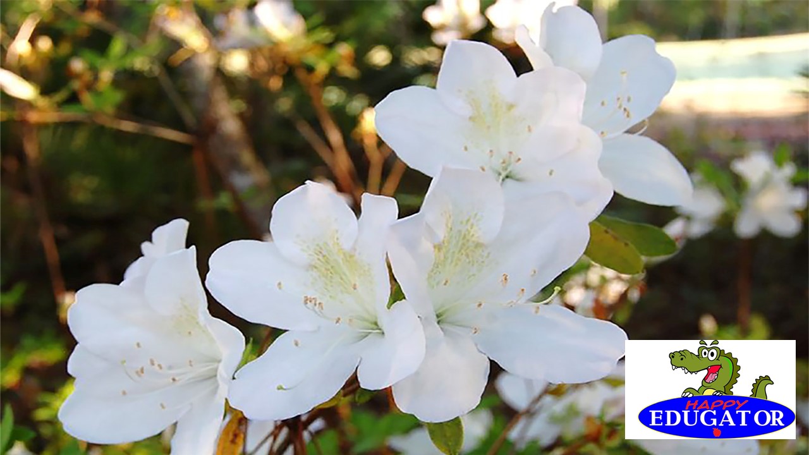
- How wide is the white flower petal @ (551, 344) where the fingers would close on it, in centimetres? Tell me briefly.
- The width across the white flower petal @ (551, 344) works out to 2.1cm.
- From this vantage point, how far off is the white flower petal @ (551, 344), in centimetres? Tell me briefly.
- In this image, the depth of the white flower petal @ (551, 344) is roughly 33.1cm.
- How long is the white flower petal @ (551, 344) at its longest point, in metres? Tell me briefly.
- The span of the white flower petal @ (551, 344) along its longest direction is 0.041m.
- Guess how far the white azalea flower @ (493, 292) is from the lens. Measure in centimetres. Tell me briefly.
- In this image, the depth of the white azalea flower @ (493, 292) is roughly 34.4cm.
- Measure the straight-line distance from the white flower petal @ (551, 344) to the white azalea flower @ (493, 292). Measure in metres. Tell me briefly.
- The straight-line distance between the white flower petal @ (551, 344) and the white azalea flower @ (493, 292) is 0.024m.
